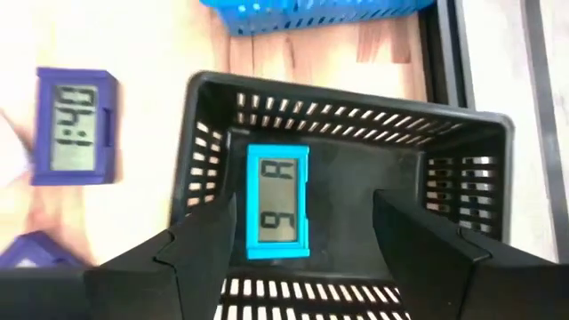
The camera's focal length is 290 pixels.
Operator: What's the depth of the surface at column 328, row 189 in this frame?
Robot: About 7.1 in from the camera.
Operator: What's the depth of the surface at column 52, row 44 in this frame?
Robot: About 6.5 in from the camera.
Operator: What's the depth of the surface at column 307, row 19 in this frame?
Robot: About 6.5 in from the camera.
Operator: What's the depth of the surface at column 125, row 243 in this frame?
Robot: About 6.4 in from the camera.
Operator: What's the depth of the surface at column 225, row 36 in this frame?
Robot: About 7.0 in from the camera.
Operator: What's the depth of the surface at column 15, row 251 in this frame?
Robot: About 5.7 in from the camera.
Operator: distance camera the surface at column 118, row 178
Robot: It's 6.5 in away.
